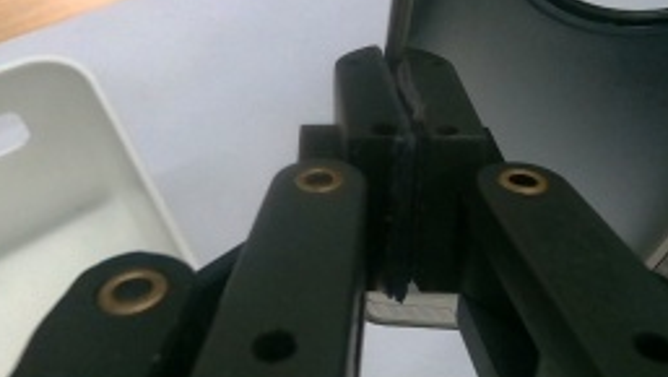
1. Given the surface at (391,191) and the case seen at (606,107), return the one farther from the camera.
The case seen at (606,107)
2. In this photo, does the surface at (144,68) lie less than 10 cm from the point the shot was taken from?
No
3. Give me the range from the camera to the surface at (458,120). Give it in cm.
Approx. 8.8 cm
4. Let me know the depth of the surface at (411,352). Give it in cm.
Approx. 26.4 cm
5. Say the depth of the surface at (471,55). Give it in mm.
Approx. 128 mm
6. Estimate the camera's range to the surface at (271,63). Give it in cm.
Approx. 33.6 cm
